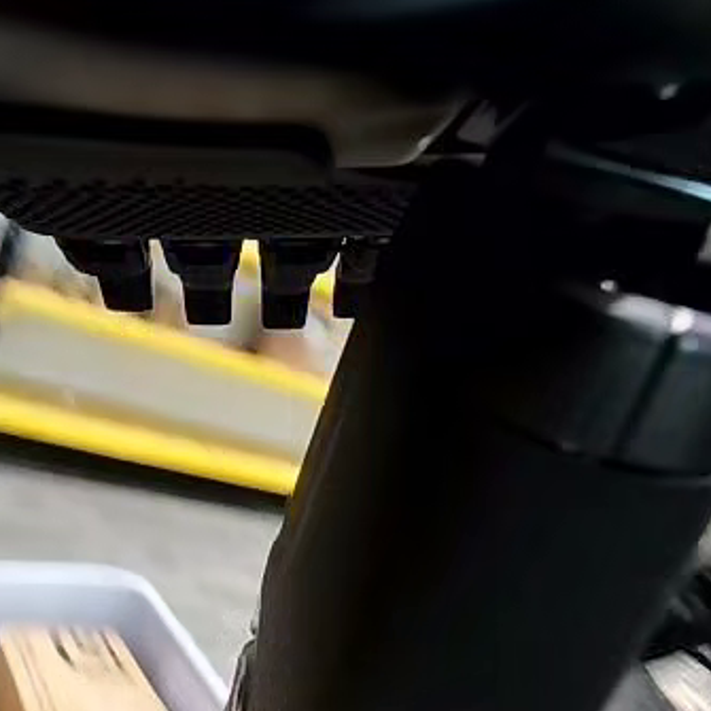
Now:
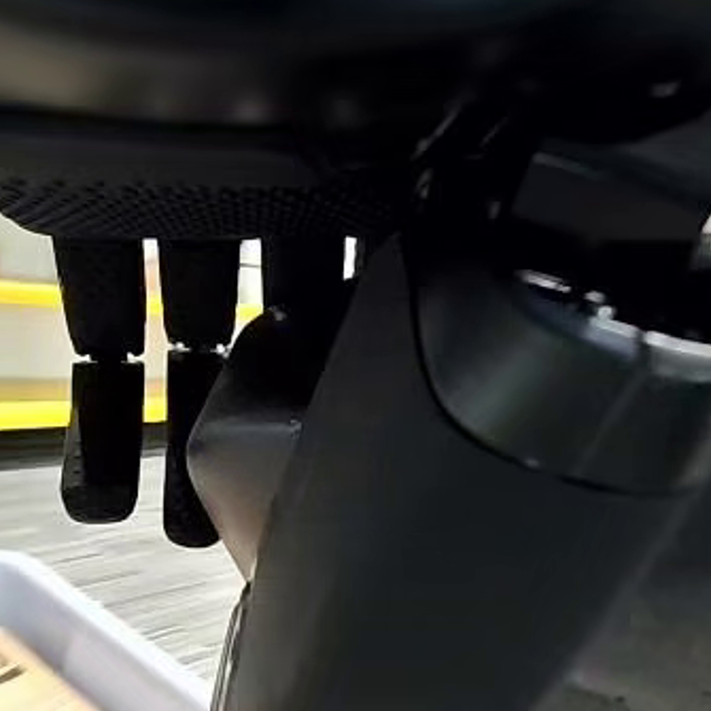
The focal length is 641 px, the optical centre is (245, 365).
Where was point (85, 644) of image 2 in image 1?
[178, 668]
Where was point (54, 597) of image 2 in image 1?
[162, 628]
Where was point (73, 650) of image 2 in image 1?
[167, 670]
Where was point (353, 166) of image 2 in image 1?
on the gripper
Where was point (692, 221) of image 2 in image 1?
on the gripper
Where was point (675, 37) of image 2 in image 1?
on the gripper
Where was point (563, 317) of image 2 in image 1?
on the gripper
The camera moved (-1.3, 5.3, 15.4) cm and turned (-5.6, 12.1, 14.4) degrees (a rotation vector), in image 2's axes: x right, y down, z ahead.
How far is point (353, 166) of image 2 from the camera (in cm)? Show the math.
Match in image 1: it moves with the camera, so can't triangulate
Estimated depth ≈ 6.1 cm
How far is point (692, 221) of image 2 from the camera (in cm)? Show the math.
Match in image 1: it moves with the camera, so can't triangulate
Estimated depth ≈ 5.5 cm
